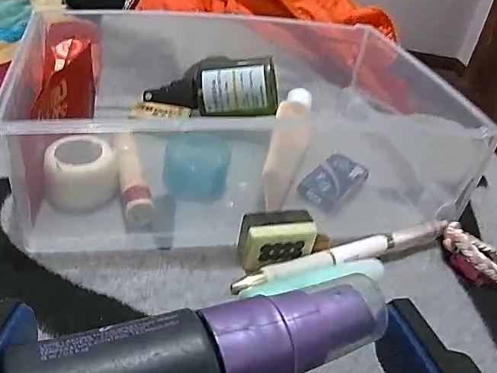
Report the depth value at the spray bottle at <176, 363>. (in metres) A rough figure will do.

The distance from the camera to the spray bottle at <176, 363> is 0.09 metres.

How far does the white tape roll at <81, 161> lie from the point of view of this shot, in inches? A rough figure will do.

Looking through the camera, the white tape roll at <81, 161> is about 7 inches away.

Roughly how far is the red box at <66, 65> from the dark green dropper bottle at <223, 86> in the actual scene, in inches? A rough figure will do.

The distance from the red box at <66, 65> to the dark green dropper bottle at <223, 86> is 4 inches.

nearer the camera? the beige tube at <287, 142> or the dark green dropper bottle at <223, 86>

Out of the beige tube at <287, 142> and the dark green dropper bottle at <223, 86>, closest to the camera is the beige tube.

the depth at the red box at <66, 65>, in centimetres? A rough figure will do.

The red box at <66, 65> is at a depth of 26 centimetres.

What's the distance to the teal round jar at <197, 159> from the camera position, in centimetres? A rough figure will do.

Along the camera's viewing axis, the teal round jar at <197, 159> is 20 centimetres out.

